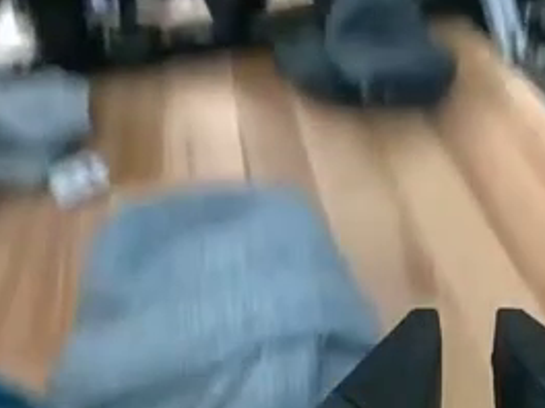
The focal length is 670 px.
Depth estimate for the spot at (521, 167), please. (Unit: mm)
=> 410 millimeters.
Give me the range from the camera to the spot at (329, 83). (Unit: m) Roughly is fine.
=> 0.52 meters.
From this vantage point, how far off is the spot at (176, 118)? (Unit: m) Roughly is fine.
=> 0.55 meters.
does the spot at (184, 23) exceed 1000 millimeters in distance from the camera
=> No.
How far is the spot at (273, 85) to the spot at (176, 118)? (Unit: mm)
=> 85 millimeters.
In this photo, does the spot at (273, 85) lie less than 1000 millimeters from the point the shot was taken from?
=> Yes.
